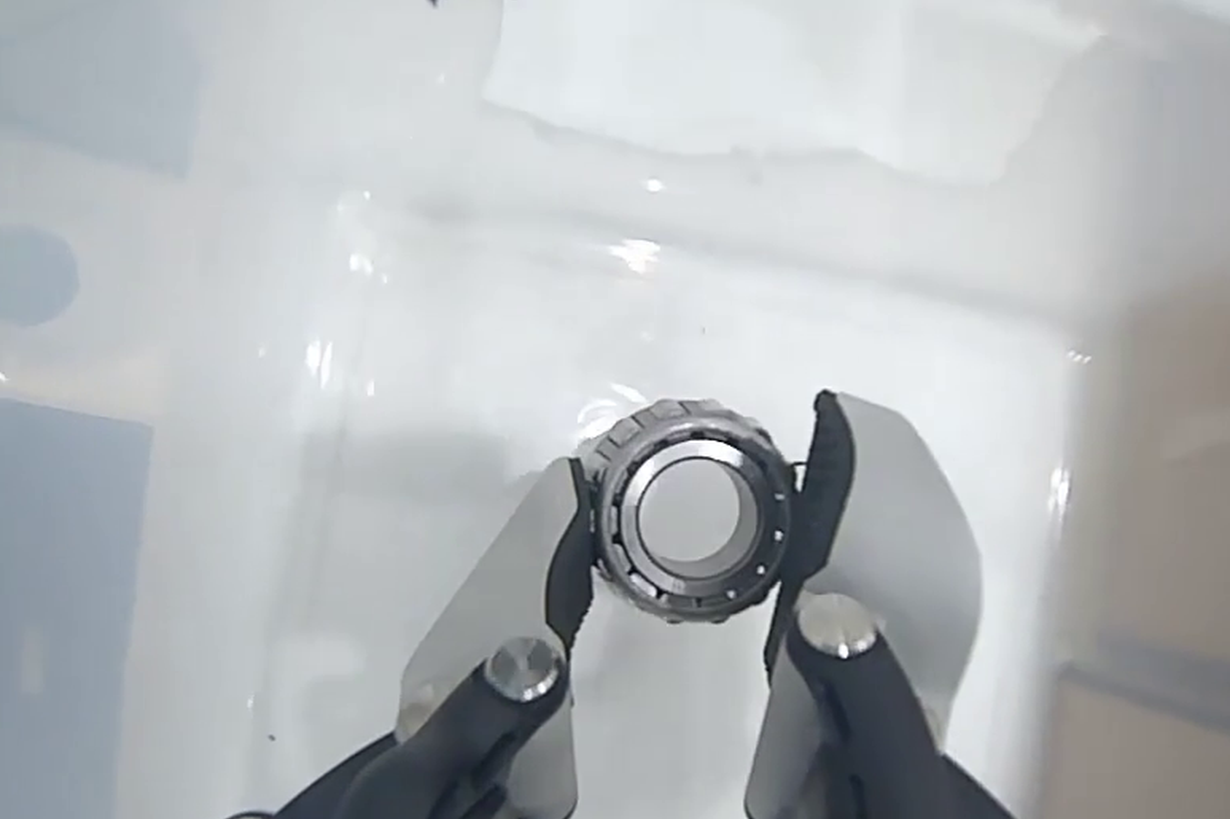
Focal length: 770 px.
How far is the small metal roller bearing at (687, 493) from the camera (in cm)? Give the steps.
True size: about 3.4 cm
Opposite edges: (687, 401), (687, 621)
Apparent size = 621 - 401 = 220 px
Depth = focal length * true size / apparent size = 770 * 3.4 / 220 = 11.9 cm
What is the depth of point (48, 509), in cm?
14.4
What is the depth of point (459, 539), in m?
0.156
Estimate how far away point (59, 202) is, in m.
0.142
